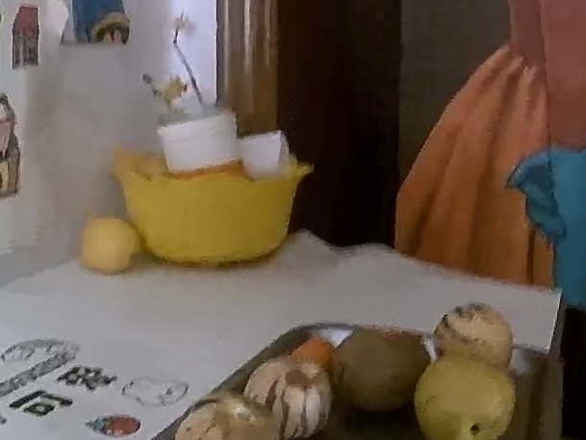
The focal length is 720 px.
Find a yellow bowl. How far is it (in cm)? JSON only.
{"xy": [209, 217], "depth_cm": 69.8}
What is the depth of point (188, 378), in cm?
48.5
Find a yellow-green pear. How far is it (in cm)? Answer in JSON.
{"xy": [466, 404], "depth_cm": 34.8}
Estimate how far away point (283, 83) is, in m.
0.836
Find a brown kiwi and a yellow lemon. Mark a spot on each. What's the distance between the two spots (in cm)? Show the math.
Brown kiwi: pixel (379, 368), depth ≈ 41.0 cm
Yellow lemon: pixel (110, 245), depth ≈ 70.8 cm
Difference across the image ≈ 21.2 cm
Depth difference = 70.8 - 41.0 = 29.8 cm
Total distance = √(difference across the image² + depth difference²) = √(21.2² + 29.8²) = 36.6 cm
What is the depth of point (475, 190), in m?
0.928
